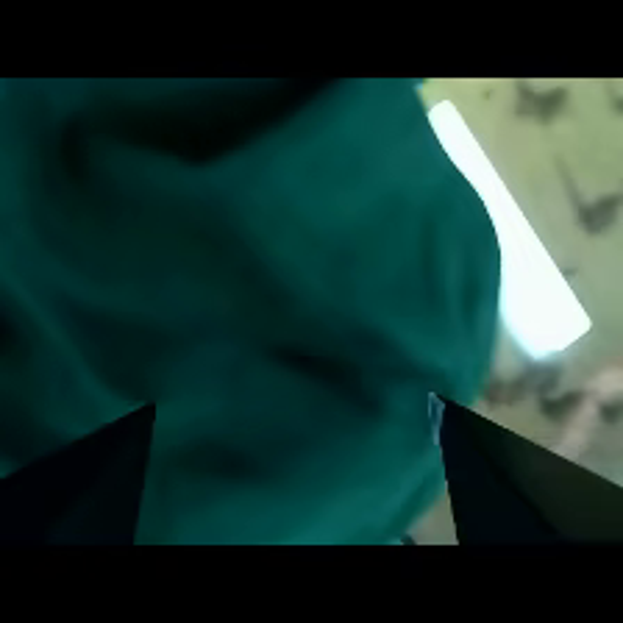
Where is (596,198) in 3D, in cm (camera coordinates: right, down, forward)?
(13.6, -5.5, 29.6)

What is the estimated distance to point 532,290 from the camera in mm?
300

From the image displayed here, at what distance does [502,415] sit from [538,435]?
0.066 feet

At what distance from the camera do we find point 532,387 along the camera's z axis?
12.31 inches

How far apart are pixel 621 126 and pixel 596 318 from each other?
85 mm

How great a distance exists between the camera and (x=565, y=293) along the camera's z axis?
0.302 metres

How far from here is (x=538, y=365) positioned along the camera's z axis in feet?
1.017

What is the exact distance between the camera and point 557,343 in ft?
1.012

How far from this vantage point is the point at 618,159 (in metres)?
0.295

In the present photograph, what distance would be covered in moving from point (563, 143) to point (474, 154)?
0.135ft

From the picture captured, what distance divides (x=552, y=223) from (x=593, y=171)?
0.029 m

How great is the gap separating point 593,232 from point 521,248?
0.035 metres

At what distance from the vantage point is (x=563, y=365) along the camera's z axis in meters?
0.312

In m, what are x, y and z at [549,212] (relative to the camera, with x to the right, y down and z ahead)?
(0.114, -0.048, 0.294)

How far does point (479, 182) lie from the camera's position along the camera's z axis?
287mm

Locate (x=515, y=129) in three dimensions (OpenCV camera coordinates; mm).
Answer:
(97, -83, 286)

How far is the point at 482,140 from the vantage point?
0.285 meters
